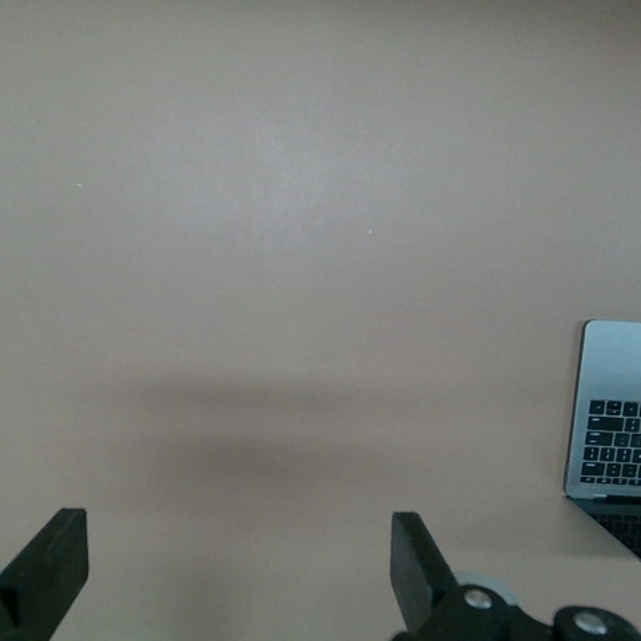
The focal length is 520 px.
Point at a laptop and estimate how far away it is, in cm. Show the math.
Position in the image: (630, 477)
Edge pixels: (630, 322), (630, 548)
Span in the image = 548 - 322 = 226 px
Physical span ≈ 24.1 cm
Depth = focal length * physical span / span in the image = 520 * 24.1 / 226 = 55.5 cm
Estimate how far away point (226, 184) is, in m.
0.575
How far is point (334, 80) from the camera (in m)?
0.561
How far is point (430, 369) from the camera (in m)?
0.594
